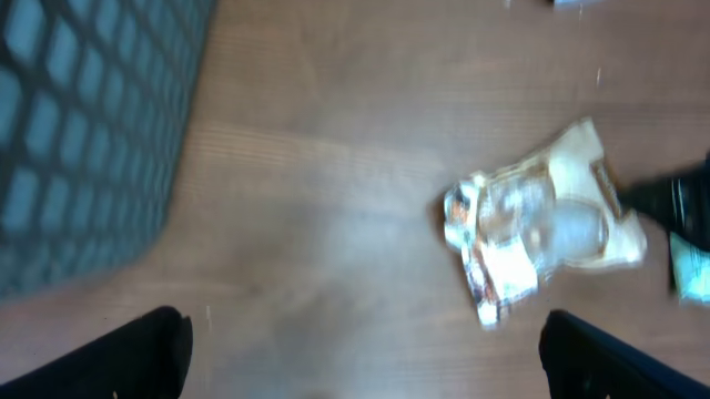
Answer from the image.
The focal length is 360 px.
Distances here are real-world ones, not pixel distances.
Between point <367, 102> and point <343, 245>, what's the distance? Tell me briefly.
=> Close to 16.1 centimeters.
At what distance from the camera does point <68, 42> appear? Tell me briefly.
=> That's 17.4 centimeters.
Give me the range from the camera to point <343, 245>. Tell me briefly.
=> It's 38.3 centimeters away.
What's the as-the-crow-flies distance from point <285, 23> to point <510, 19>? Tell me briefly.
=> Close to 26.8 centimeters.
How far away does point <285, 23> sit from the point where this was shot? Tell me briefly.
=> The depth is 40.8 centimeters.
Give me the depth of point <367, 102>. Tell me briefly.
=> Around 40.4 centimeters.
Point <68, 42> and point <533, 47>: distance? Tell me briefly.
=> About 44.8 centimeters apart.
